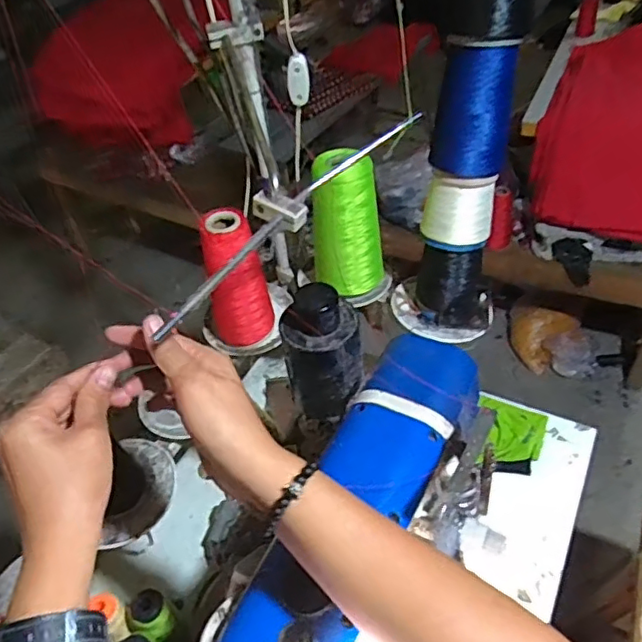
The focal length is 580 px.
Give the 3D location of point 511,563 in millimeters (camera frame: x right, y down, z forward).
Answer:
(241, 307, 737)

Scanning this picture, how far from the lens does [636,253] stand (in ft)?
4.85

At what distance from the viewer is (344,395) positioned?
0.55 m

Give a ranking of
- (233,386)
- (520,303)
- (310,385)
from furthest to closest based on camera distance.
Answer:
(520,303)
(310,385)
(233,386)

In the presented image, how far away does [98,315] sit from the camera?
2226mm

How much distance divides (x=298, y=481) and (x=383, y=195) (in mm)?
1431

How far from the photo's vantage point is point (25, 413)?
358mm

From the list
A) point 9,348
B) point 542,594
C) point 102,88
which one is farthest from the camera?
point 102,88

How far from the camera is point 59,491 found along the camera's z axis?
1.113 feet

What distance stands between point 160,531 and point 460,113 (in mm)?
649

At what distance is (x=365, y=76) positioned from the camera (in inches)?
90.41

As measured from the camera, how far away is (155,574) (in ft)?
2.56

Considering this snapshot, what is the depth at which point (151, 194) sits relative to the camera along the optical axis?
205.0 cm

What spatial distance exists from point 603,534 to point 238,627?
137.2 cm

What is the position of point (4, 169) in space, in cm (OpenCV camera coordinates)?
(-131.8, -63.1, 242.9)

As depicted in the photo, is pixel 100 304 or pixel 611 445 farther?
pixel 100 304

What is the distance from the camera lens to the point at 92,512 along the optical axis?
34.1 cm

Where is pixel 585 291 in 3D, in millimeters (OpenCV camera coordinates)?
(719, -80, 1585)

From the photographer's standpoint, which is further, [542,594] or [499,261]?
[499,261]

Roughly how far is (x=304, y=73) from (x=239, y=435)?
419 millimetres

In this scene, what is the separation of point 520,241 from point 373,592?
55.98 inches

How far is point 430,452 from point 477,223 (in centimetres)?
27.6

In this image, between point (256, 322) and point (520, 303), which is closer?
point (256, 322)
